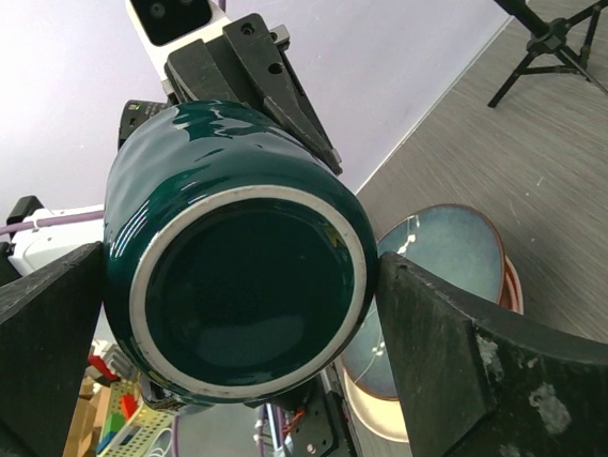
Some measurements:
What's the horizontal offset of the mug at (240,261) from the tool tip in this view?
0.1 cm right
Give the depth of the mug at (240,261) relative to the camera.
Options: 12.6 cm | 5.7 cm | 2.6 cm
12.6 cm
